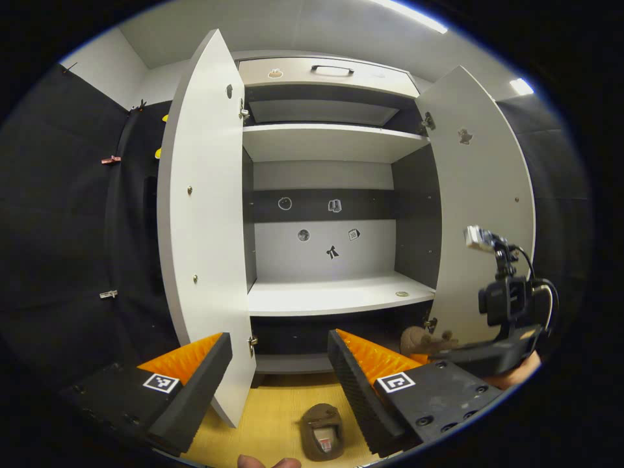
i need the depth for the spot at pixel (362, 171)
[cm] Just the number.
68.8
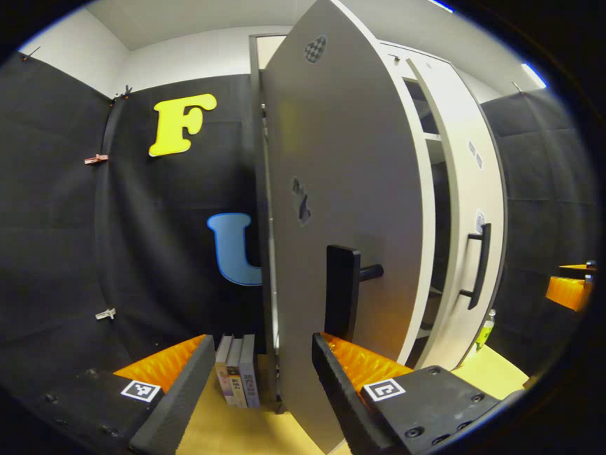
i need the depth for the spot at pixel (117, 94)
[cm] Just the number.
61.9
